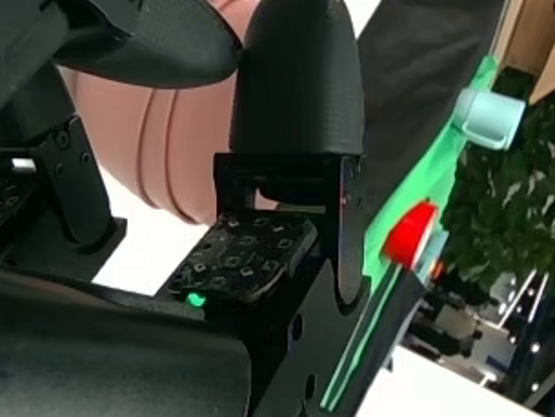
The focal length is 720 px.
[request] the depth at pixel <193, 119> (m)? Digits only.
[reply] 0.30
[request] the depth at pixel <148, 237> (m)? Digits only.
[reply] 0.51
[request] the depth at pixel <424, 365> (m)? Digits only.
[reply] 2.07
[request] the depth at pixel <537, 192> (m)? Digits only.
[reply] 3.93
